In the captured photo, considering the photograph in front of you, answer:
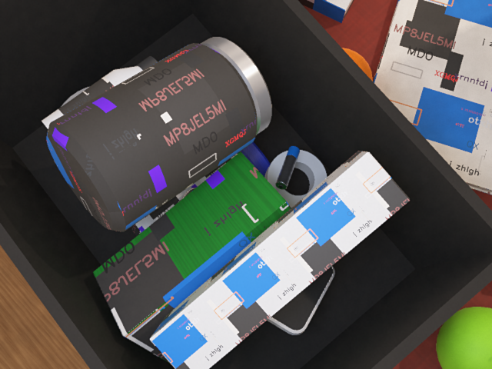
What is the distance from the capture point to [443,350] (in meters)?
0.52

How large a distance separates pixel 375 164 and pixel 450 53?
1.048ft

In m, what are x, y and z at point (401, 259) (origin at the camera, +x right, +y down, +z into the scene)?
(0.157, 0.076, 0.583)

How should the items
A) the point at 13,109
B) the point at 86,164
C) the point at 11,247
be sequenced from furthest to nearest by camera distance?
the point at 13,109 → the point at 11,247 → the point at 86,164

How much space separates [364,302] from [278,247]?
24.4 cm

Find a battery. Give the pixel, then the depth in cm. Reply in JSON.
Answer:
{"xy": [287, 167], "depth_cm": 50.8}

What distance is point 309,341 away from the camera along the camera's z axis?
1.861 ft

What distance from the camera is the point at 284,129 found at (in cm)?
61.2

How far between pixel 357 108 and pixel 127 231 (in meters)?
0.28

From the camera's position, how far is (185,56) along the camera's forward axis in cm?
39.3

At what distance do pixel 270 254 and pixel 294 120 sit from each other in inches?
9.88

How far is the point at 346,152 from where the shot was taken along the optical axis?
51.6 centimetres

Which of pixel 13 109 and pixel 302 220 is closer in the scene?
pixel 302 220

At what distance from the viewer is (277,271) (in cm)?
36.6

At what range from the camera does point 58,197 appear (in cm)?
60.0

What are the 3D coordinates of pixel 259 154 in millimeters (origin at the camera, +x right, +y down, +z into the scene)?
(13, -28, 541)

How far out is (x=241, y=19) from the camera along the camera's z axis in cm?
51.3

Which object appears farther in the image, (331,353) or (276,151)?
(276,151)
